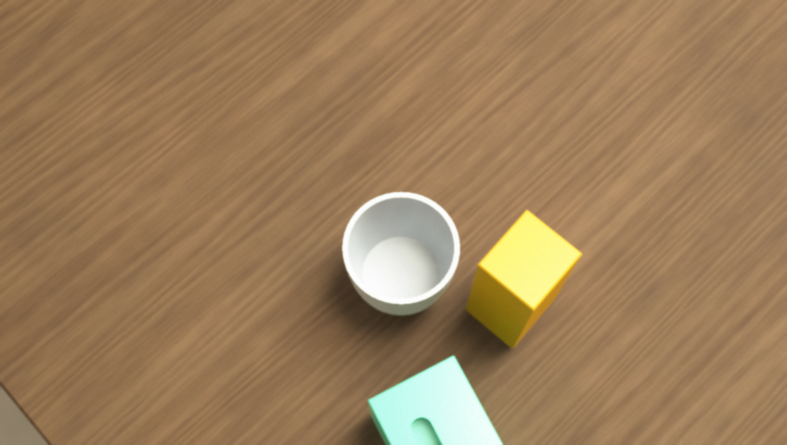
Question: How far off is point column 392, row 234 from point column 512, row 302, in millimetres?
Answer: About 103 mm

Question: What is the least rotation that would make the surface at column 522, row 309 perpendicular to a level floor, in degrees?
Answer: About 0 degrees

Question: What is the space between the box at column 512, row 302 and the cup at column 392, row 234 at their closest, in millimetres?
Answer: About 11 mm

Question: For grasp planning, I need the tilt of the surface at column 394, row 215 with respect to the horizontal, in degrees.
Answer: About 83 degrees

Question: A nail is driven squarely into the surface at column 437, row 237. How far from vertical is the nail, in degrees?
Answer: About 81 degrees

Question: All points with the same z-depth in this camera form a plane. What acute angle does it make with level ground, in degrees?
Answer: About 19 degrees

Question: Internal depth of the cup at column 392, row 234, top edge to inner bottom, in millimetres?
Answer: About 48 mm

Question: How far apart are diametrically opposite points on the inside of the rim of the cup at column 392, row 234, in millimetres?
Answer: About 54 mm

